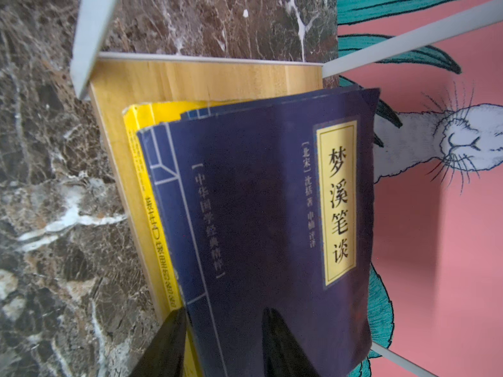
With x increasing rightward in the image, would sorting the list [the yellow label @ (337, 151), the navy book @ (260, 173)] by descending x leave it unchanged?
Yes.
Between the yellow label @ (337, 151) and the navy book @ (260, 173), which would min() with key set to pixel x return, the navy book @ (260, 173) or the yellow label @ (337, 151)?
The navy book.
